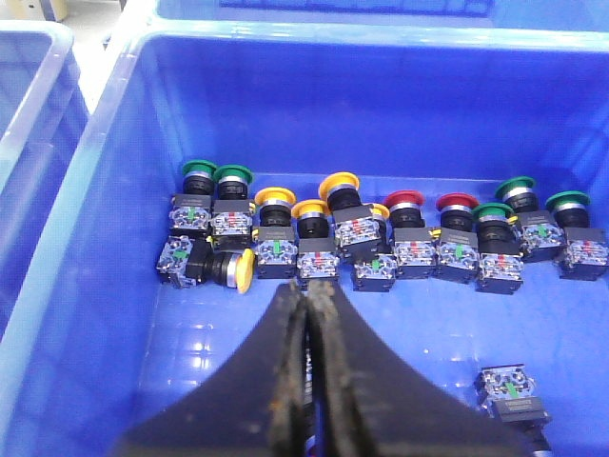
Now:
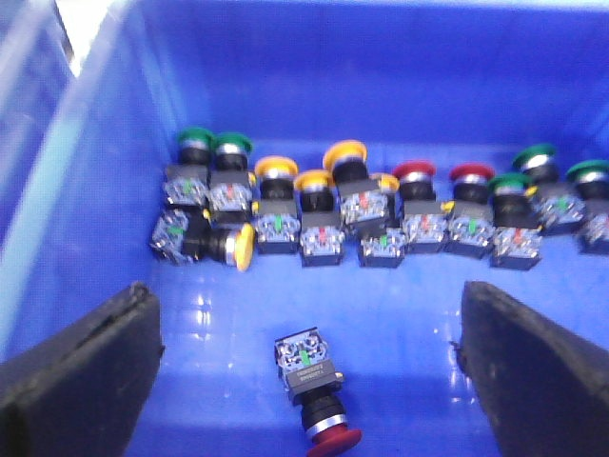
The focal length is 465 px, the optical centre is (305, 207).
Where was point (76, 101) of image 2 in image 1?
[96, 133]
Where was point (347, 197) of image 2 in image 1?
[342, 223]
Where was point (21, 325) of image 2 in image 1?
[44, 334]
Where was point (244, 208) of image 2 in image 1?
[244, 233]
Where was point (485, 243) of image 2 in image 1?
[471, 267]
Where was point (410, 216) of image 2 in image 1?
[400, 242]
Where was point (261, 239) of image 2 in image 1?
[260, 263]
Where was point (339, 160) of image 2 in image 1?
[333, 188]
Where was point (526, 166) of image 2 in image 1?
[508, 195]
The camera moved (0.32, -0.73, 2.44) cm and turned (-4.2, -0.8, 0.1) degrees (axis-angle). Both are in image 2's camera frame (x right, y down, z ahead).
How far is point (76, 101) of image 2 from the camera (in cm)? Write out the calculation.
Match in image 1: (96, 133)
Lens distortion: small
With the camera's turn undone = (96, 133) rotated by (4.2, 0.8, -0.1) degrees = (101, 99)
Parallax in x = 101 - 76 = 25 px
Pixels from centre = 101 - 305 = -204 px
Depth = (focal length * move right - pixels from centre * move ahead) / parallax = (465 * 0.32 - (-204) * 2.44) / 25 = (148.8 - (-497.76)) / 25 = 646.56 / 25 = 25.9 cm
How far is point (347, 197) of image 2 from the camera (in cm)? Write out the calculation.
Match in image 1: (342, 223)
Lens distortion: small
With the camera's turn undone = (342, 223) rotated by (4.2, 0.8, -0.1) degrees = (349, 189)
Parallax in y = 189 - 197 = -8 px, too small to triangulate
Estimated depth ≈ 36.1 cm
